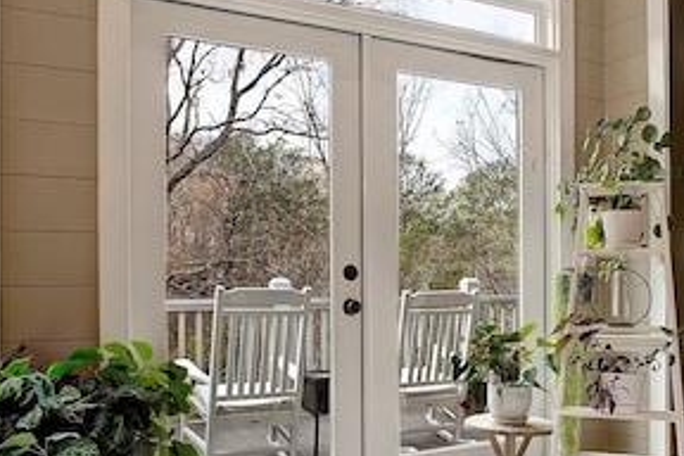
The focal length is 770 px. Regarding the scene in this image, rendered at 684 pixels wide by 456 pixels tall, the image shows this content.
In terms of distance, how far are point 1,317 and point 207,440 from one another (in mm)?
880

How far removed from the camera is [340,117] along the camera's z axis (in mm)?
3321

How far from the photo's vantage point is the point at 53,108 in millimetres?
2796

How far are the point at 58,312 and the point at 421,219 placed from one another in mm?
1548

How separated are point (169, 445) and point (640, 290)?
2.24 m

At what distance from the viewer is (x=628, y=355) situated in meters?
2.90

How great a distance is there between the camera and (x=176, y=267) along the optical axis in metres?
3.01

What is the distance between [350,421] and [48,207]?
1450 mm

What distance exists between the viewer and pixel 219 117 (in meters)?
3.14

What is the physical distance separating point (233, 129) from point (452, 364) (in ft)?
4.56

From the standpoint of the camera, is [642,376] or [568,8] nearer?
[642,376]

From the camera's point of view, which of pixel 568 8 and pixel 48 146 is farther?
pixel 568 8

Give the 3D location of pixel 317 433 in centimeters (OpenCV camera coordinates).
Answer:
(-10, 87, 322)

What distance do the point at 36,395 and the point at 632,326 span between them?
80.1 inches

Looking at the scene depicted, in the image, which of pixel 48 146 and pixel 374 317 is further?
pixel 374 317

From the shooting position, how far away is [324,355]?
3.23 metres

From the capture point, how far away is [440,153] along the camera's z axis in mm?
3537

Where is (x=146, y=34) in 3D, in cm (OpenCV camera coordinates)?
(-71, -71, 301)

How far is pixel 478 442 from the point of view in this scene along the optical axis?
11.6 ft

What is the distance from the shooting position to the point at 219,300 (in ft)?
10.00

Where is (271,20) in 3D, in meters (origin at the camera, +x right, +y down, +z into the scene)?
(-0.27, -0.83, 3.23)
